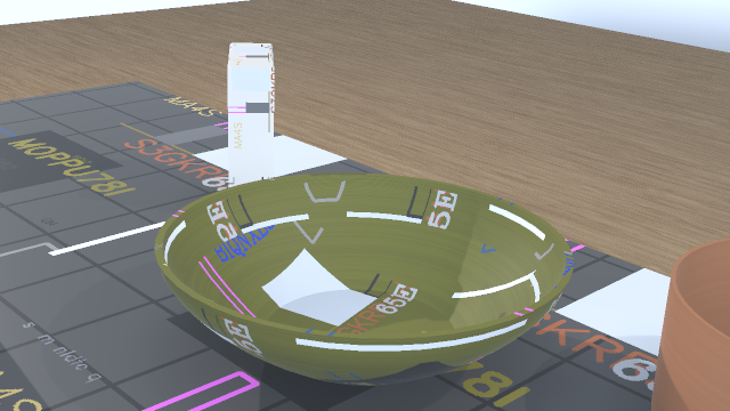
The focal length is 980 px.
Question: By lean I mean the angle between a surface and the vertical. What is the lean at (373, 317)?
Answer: 90 degrees.

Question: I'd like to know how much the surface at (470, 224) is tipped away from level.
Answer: 52 degrees.

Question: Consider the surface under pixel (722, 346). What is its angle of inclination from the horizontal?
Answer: 90 degrees.

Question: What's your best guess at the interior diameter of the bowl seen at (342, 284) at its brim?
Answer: 16.5 centimetres.

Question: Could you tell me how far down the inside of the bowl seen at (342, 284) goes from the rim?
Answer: 4.3 centimetres.

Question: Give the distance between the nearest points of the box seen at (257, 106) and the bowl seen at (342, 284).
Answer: 6.0 centimetres.

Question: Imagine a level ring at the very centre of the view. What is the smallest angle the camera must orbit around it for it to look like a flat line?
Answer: 21 degrees.

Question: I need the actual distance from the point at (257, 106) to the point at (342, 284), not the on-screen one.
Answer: 12.2 centimetres.

